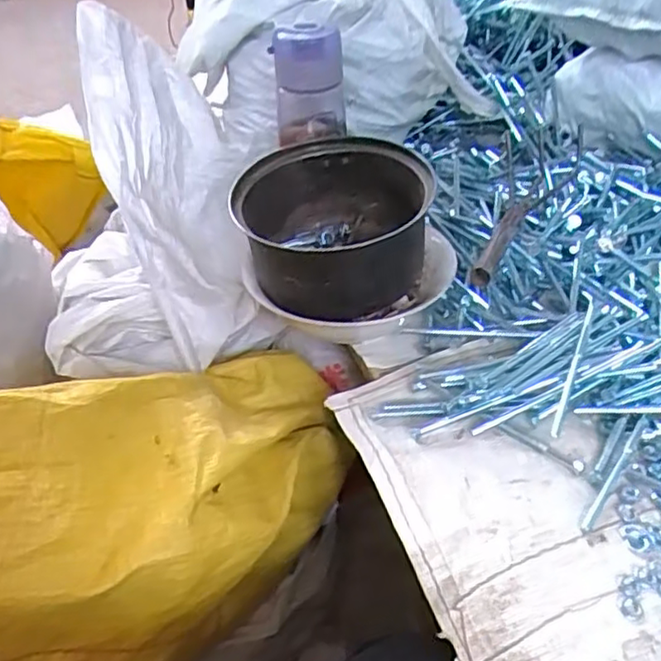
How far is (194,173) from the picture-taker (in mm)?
686

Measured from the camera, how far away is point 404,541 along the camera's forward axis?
42.6 cm

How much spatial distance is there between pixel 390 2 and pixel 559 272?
438mm

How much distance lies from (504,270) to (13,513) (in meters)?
0.48

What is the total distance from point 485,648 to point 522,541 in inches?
2.80

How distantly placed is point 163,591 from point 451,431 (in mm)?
244

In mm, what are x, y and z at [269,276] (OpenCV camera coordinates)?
(-51, -45, 542)

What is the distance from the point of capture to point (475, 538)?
42.5 centimetres

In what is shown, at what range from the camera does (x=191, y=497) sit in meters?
0.48

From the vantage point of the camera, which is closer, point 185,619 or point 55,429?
point 55,429

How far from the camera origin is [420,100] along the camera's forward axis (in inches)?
34.75

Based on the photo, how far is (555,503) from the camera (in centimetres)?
45.4

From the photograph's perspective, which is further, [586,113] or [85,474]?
[586,113]

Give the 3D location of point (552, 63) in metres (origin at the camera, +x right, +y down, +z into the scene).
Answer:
(0.361, -0.434, 1.058)

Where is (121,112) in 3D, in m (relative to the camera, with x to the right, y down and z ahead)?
(-0.201, -0.209, 0.625)

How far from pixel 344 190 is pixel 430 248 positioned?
11.3 cm

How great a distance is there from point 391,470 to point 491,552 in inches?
3.74

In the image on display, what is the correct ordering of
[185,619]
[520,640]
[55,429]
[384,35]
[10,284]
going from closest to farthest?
[520,640], [55,429], [185,619], [10,284], [384,35]

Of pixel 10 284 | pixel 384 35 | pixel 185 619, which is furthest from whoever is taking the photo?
pixel 384 35

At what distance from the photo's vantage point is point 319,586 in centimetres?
64.1

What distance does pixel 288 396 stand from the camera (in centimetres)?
64.2

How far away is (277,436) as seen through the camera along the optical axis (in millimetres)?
553

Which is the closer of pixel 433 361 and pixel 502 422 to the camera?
pixel 502 422
